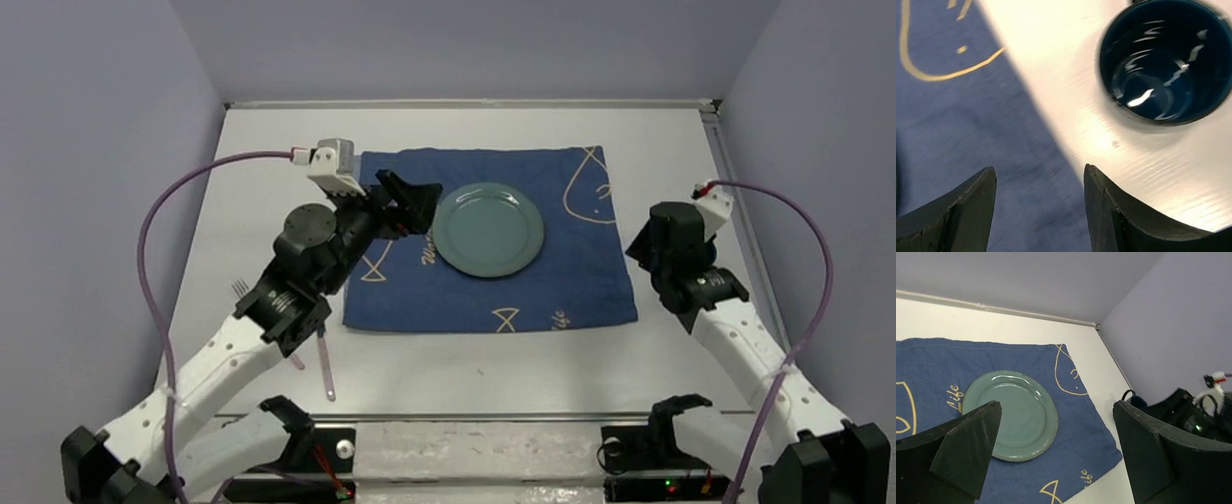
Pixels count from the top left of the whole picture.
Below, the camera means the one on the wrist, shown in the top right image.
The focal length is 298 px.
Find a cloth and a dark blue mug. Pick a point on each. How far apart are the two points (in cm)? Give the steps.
Cloth: at (921, 96), depth ≈ 31.3 cm
Dark blue mug: at (1169, 58), depth ≈ 25.6 cm
Difference across the image ≈ 24.1 cm
Depth difference = 31.3 - 25.6 = 5.7 cm
Straight-line distance = √(difference across the image² + depth difference²) = √(24.1² + 5.7²) = 24.8 cm
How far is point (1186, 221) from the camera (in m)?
0.255
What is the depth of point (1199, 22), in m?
0.198
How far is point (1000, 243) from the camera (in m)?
0.282
